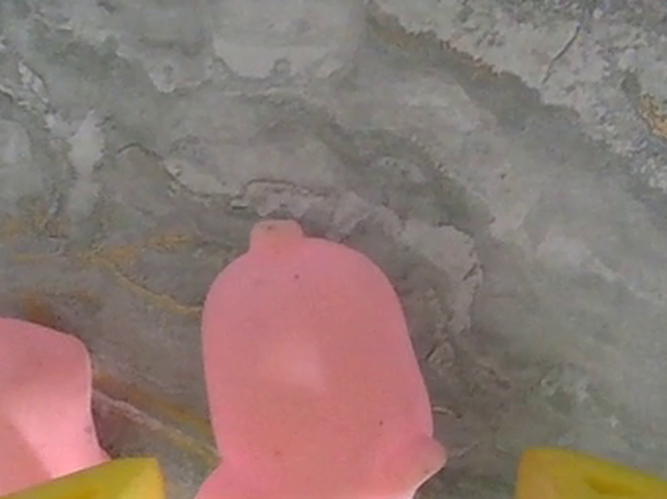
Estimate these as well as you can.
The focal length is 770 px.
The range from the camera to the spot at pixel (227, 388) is 10.5 cm.
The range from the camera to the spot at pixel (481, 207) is 12.3 cm.
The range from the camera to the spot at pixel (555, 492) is 8.1 cm.
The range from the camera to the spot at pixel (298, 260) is 10.3 cm.
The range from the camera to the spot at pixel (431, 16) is 12.1 cm.
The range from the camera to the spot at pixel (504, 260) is 12.3 cm.
